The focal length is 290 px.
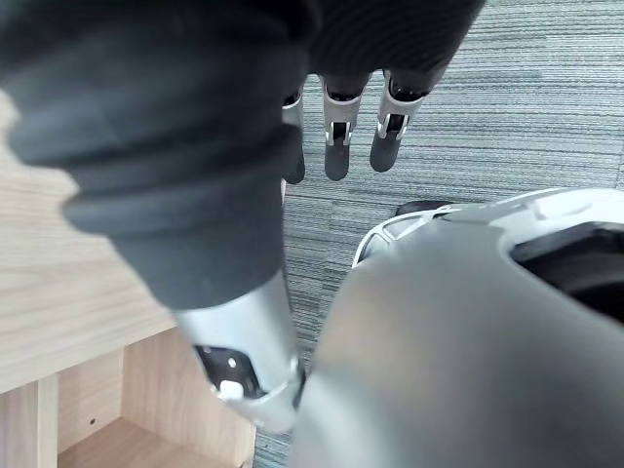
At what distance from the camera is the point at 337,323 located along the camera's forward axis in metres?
0.112

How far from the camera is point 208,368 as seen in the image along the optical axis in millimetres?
63

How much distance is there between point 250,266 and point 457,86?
25.32 inches

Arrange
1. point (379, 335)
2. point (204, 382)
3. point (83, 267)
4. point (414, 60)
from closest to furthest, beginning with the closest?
point (414, 60) < point (379, 335) < point (83, 267) < point (204, 382)

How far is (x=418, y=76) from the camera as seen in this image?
0.349 ft

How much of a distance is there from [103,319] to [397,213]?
0.503 m

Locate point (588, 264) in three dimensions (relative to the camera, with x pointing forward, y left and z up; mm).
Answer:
(112, -110, -8)

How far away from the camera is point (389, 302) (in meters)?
0.113

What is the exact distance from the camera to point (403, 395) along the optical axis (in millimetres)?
84

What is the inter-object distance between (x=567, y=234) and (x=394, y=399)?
0.347ft

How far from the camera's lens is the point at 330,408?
0.087 m

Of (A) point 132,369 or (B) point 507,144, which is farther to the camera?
(A) point 132,369

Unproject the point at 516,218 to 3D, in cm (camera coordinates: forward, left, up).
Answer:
(12.8, -9.2, 1.1)

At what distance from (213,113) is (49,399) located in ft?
1.208

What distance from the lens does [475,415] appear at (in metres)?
0.076

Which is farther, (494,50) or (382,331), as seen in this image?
(494,50)

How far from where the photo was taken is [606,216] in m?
0.124

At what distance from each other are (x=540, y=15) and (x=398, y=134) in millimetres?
579

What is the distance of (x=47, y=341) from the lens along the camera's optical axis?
9.51 inches

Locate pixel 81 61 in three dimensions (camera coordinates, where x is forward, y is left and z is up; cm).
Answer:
(3.5, 2.7, 2.2)

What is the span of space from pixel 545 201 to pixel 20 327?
350mm

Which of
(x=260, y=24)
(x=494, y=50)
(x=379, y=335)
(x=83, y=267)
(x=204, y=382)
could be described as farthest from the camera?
(x=204, y=382)

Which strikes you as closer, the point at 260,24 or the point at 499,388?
the point at 260,24
